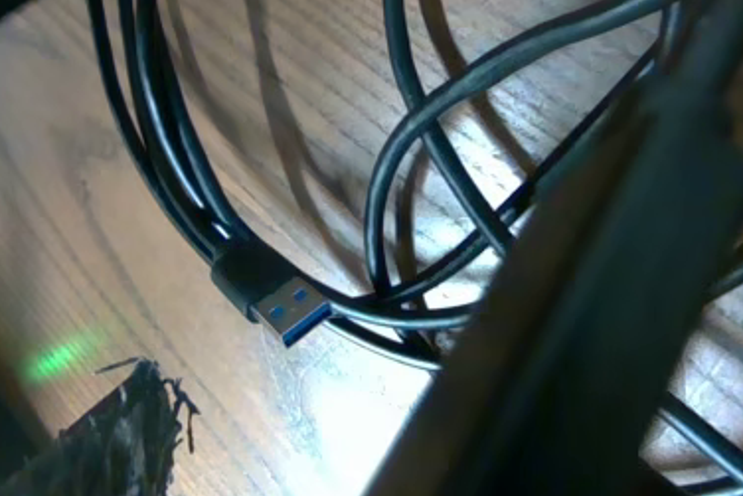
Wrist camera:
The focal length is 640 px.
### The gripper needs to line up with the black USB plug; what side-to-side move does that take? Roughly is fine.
Left: 11 mm

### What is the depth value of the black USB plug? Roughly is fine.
138 mm

